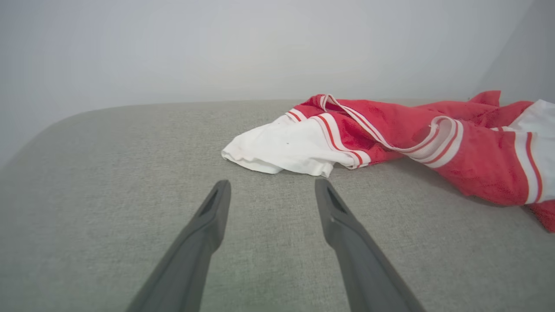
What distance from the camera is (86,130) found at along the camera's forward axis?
0.976 ft

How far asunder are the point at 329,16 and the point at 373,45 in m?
0.125

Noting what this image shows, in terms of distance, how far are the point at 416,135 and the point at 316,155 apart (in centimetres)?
10.5

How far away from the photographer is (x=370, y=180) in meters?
0.225

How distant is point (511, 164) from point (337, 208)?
0.221 meters

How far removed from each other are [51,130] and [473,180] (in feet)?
1.757

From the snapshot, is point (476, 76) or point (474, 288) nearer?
point (474, 288)

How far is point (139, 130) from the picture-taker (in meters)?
0.293

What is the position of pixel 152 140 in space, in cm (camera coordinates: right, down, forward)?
(-15.9, -1.2, 27.4)

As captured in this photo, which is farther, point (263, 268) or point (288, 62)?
point (288, 62)

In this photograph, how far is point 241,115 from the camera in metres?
0.319

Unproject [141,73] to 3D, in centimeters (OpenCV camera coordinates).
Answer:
(-26.6, -15.2, 41.7)

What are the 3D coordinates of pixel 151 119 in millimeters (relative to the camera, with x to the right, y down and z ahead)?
(-183, -45, 312)

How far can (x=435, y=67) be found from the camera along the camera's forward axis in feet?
1.719

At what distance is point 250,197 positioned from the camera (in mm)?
208

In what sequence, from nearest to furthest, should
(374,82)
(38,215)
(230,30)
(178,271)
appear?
(178,271) → (38,215) → (230,30) → (374,82)

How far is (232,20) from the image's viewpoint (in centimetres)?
38.3

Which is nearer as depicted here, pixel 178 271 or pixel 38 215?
pixel 178 271

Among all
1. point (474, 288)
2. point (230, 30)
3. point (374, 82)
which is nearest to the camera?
point (474, 288)

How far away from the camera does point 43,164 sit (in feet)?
0.814

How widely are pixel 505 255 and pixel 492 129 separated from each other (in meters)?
0.122

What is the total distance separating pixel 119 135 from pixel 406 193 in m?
0.357

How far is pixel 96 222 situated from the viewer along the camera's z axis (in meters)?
0.188
